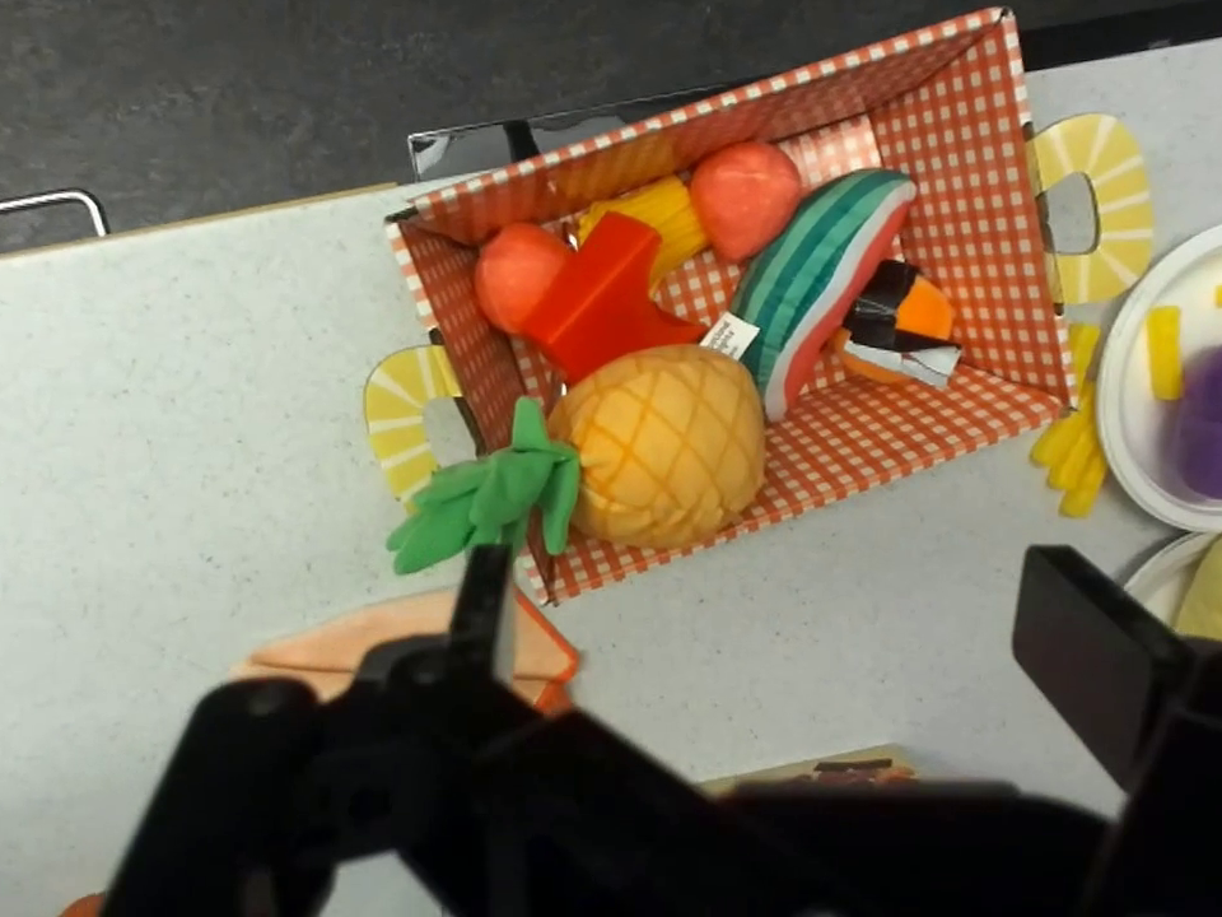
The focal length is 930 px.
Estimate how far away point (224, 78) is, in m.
1.22
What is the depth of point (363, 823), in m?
0.12
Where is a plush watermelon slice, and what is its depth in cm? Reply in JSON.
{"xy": [821, 282], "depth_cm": 43.0}
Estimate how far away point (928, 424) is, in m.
0.44
